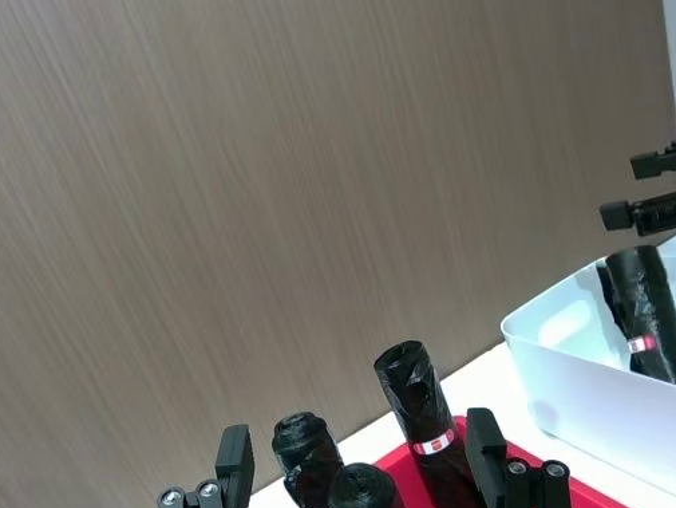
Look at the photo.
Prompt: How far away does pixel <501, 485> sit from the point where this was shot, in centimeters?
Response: 15.4

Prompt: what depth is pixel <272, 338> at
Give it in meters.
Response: 0.562

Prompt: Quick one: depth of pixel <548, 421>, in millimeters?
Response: 503

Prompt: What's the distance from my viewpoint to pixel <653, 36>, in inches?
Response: 29.8

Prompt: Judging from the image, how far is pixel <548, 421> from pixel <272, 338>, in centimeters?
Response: 28.7

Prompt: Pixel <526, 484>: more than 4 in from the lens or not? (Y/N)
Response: Y

